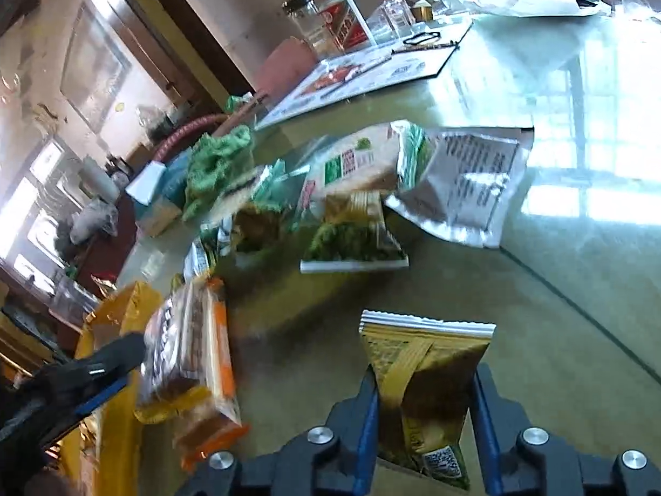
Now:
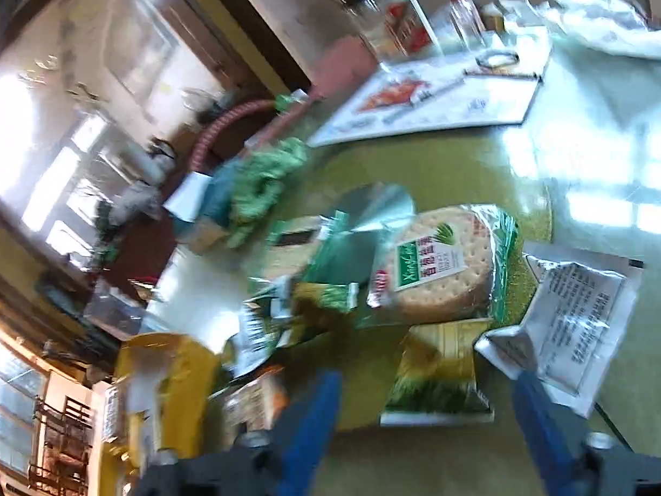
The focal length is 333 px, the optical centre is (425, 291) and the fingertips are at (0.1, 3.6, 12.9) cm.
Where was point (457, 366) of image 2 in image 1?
[366, 209]
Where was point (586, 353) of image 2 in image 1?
[490, 199]
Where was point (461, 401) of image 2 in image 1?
[373, 243]
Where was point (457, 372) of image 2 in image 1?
[366, 214]
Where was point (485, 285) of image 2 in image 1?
[395, 168]
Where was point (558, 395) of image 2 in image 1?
[468, 236]
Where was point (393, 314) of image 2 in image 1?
[318, 209]
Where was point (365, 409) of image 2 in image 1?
[292, 304]
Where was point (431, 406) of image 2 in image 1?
[345, 253]
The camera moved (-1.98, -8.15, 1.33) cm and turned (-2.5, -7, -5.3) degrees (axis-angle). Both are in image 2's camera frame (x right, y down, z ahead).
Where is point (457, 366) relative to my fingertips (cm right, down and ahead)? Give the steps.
Same point in image 1: (366, 209)
Lens distortion: small
Corrected for the turn = (366, 209) rotated by (2.5, 7, 5.3) degrees = (415, 191)
Parallax in y = 191 - 366 = -175 px
Pixels from centre = 191 - 291 = -100 px
Depth = (focal length * move down - pixels from centre * move ahead) / parallax = (333 * (-8.15) - (-100) * 1.33) / (-175) = (-2713.95 - (-133)) / (-175) = -2580.95 / (-175) = 14.7 cm
Right of the camera = (x - centre x) * depth / focal length = (457 - 425) * 14.7 / 333 = 1.4 cm
Down from the camera = (y - centre y) * depth / focal length = (366 - 291) * 14.7 / 333 = 3.3 cm
Offset = (right, down, depth) - fingertips = (1.4, 3.3, 14.7) - (0.1, 3.6, 12.9) = (1.3, -0.3, 1.8) cm
Between the fingers? no
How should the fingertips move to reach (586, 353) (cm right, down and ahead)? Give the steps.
Same point in image 1: (490, 199)
Lens distortion: large, but it mostly cancels out here
Corrected for the turn = (490, 199) rotated by (2.5, 7, 5.3) degrees = (544, 188)
Parallax in y = 188 - 353 = -165 px
Pixels from centre = 188 - 291 = -103 px
Depth = (focal length * move down - pixels from centre * move ahead) / parallax = (333 * (-8.15) - (-103) * 1.33) / (-165) = (-2713.95 - (-136.99)) / (-165) = -2576.96 / (-165) = 15.6 cm
Right of the camera: about 8.4 cm
Down from the camera: about 3.2 cm
Offset = (right, down, depth) - fingertips = (8.4, 3.2, 15.6) - (0.1, 3.6, 12.9) = (8.3, -0.4, 2.7) cm
Between the fingers? no
